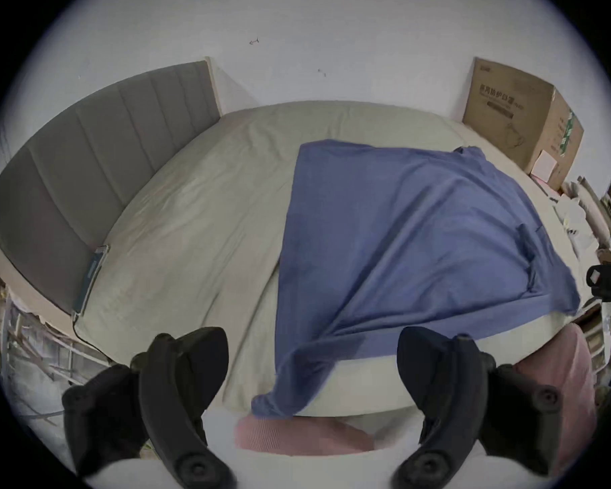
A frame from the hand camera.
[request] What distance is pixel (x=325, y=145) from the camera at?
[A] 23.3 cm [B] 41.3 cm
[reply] B
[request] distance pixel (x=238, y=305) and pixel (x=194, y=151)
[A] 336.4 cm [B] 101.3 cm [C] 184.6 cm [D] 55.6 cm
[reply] D
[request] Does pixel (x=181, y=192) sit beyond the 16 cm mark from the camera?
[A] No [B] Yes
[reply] B
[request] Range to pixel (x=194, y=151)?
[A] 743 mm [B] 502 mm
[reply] B
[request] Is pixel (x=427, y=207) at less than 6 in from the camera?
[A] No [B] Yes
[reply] A
